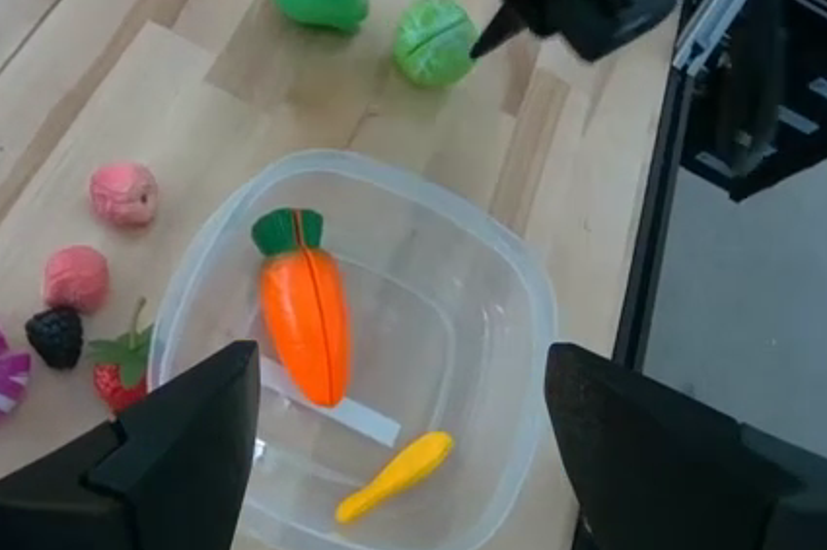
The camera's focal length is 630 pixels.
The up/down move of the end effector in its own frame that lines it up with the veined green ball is five centimetres up.
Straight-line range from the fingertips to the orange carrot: seventeen centimetres.
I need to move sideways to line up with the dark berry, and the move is fourteen centimetres left.
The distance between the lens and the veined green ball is thirty-six centimetres.
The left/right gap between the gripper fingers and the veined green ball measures four centimetres right.
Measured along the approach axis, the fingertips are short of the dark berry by fourteen centimetres.
